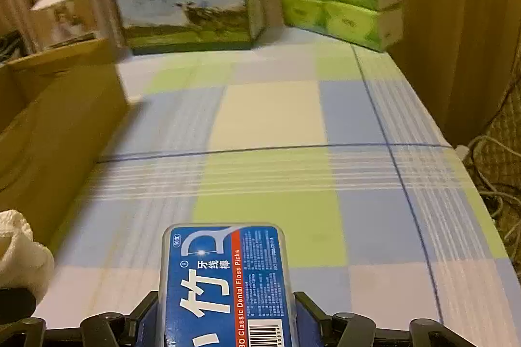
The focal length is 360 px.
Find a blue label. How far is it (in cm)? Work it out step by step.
Position in the image: (226, 320)
Edges: (165, 310), (288, 310)
Apparent span = 288 - 165 = 123 px
Actual span ≈ 4.3 cm
Depth = focal length * actual span / apparent span = 360 * 4.3 / 123 = 12.6 cm
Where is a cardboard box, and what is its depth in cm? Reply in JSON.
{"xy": [20, 144], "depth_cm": 31.5}
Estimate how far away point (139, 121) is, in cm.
52.2
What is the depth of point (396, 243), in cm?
30.6
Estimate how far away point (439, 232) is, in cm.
30.3
